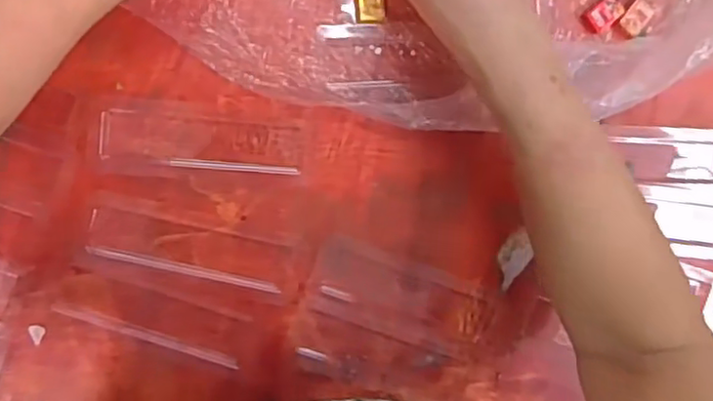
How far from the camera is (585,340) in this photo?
1.189 feet

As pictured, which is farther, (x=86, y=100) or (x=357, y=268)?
(x=357, y=268)

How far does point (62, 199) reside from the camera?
0.371 metres

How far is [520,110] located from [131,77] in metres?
0.232

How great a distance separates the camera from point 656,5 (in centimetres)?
43.6

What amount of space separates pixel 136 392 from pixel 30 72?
0.228 metres

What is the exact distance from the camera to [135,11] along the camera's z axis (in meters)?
0.367

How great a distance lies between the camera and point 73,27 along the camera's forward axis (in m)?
0.269

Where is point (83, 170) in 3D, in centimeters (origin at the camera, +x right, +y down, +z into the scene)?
(-16.6, -1.9, 37.0)

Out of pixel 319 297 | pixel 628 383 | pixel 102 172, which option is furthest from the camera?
pixel 319 297

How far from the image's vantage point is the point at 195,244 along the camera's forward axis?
0.397m

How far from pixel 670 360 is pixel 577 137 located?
0.125m

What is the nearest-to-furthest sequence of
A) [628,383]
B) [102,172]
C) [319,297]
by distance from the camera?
[628,383]
[102,172]
[319,297]

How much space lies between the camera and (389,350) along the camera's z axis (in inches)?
17.14

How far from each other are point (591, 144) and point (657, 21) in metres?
0.153

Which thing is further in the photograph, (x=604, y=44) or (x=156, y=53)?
(x=604, y=44)

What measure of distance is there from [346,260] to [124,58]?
0.191m

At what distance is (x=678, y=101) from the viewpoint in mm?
442

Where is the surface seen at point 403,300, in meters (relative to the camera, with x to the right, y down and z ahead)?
(0.031, 0.067, 0.430)

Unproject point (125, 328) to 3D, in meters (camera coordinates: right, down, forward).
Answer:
(-0.146, 0.080, 0.394)

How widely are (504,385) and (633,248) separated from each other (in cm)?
15.8

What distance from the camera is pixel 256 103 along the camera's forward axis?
0.394m

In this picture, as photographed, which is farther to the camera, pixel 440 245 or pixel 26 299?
pixel 440 245
